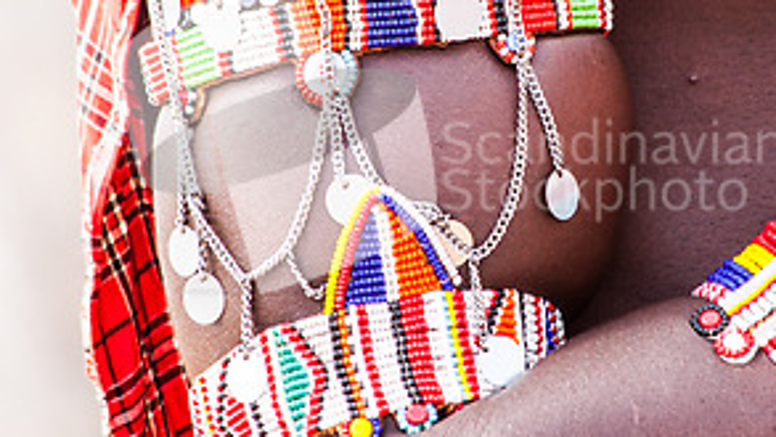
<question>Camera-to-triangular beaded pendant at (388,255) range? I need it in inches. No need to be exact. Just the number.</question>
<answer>22</answer>
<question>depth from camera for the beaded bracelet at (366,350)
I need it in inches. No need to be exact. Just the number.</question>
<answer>22</answer>
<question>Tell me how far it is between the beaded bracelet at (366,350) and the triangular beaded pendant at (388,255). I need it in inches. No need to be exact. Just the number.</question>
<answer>1</answer>
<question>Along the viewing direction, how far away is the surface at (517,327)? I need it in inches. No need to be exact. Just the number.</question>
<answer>22</answer>
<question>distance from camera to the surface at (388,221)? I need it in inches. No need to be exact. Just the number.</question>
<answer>22</answer>
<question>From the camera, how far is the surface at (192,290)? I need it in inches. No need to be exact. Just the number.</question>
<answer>23</answer>
